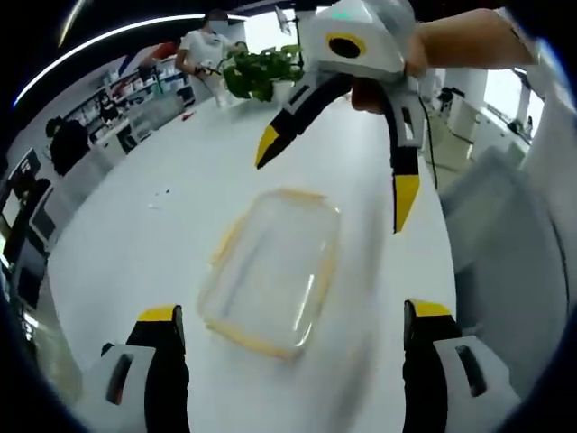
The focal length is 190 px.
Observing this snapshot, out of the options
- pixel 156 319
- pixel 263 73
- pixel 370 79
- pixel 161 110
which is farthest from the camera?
pixel 161 110

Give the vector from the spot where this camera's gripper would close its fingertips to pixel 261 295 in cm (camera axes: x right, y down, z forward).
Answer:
(-3.9, 4.8, 10.3)

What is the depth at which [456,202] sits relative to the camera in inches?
11.20

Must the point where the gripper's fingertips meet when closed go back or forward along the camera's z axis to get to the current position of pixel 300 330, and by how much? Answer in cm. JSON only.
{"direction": "forward", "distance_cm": 7.1}

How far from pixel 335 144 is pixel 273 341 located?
444mm

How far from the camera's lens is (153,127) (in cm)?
184.0

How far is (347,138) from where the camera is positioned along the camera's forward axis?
18.80 inches

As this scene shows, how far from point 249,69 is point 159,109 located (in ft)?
7.31

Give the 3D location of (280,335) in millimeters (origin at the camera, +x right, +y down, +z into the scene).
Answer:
(-15, 137, 193)

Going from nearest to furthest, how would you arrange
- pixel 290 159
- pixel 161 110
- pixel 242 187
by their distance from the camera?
1. pixel 242 187
2. pixel 290 159
3. pixel 161 110

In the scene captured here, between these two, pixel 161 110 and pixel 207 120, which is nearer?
pixel 207 120

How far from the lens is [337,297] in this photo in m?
0.22

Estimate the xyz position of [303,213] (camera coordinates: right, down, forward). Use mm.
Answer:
(16, -7, 313)

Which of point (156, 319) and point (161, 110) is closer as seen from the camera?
point (156, 319)

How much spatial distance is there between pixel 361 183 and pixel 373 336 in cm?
27.2

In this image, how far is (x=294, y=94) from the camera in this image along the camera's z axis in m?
0.17

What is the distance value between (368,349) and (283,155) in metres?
0.41

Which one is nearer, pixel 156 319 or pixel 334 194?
pixel 156 319

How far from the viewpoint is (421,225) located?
0.912 ft

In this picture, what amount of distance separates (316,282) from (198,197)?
0.939 feet

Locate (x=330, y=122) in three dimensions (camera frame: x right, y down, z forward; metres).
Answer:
(0.120, -0.308, 0.559)

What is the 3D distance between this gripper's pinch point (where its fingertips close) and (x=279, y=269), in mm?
128

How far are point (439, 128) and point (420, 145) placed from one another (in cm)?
387.8

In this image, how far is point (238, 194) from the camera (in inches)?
13.94

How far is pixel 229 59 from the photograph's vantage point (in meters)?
0.53

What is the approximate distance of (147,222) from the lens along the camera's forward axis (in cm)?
32.4

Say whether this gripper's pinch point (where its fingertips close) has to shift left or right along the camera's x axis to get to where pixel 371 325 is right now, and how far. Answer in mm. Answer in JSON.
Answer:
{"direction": "right", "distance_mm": 97}
